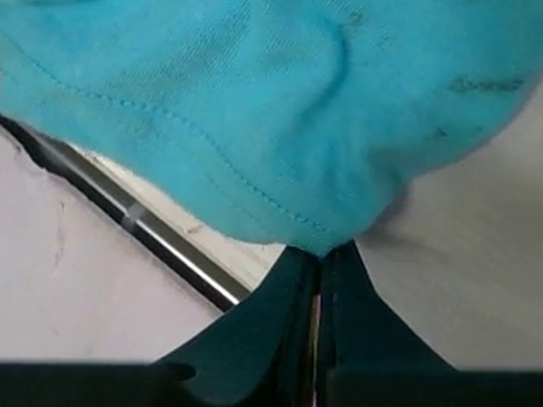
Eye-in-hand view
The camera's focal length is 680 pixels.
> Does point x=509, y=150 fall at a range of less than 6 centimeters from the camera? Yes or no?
No
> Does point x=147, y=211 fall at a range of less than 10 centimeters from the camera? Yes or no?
No
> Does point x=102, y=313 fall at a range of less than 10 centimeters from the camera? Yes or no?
No
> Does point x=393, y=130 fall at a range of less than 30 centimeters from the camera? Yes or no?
Yes
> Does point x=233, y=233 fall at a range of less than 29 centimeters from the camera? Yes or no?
Yes
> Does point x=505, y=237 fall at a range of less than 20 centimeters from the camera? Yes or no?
Yes
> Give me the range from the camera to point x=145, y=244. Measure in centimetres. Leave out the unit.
18.9
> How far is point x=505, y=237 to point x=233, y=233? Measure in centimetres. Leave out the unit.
5.5
